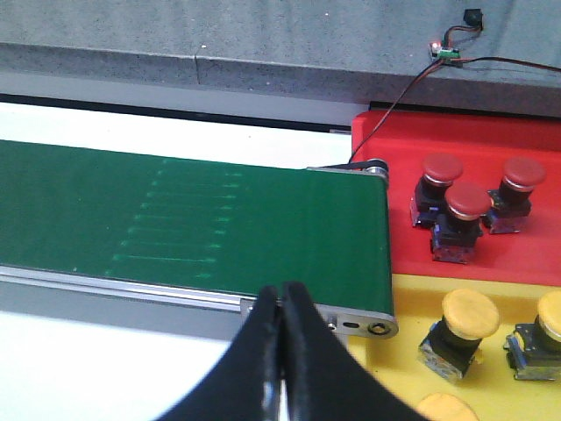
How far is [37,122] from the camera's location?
1.955 feet

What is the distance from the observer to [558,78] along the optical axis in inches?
19.35

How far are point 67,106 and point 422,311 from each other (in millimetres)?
546

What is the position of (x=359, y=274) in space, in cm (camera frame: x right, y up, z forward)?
(6.3, -5.6, 32.9)

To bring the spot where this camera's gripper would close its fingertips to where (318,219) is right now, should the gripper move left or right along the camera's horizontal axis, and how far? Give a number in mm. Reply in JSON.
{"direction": "right", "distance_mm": 32}

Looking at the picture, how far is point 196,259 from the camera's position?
338mm

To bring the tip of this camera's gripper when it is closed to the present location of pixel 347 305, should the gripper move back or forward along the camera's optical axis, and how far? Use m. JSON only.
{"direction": "forward", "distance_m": 0.192}

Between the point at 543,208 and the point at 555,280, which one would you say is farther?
the point at 543,208

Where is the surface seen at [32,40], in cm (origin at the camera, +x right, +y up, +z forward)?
(-30.9, 20.2, 55.0)

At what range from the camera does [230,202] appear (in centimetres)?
38.4

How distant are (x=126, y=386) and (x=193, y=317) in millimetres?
73

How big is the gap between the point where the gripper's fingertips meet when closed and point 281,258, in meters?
0.224

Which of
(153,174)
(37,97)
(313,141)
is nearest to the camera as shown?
(153,174)

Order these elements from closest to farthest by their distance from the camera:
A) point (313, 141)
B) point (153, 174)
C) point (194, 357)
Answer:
point (194, 357), point (153, 174), point (313, 141)

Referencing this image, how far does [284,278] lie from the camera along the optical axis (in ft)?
1.072

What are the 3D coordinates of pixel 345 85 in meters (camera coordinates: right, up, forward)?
(0.082, 0.138, 0.521)

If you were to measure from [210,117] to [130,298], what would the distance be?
0.329 m

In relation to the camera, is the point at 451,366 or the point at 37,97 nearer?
the point at 451,366

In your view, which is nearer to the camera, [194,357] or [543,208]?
[194,357]

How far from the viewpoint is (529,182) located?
0.398 m

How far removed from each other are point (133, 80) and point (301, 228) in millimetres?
335

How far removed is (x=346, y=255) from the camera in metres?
0.342

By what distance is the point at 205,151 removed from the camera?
0.550 m

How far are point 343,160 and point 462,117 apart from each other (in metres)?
0.156

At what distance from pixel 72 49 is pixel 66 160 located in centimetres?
19.5

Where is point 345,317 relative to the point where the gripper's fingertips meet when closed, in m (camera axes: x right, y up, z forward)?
(0.045, -0.051, 0.190)

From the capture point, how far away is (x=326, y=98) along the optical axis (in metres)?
0.544
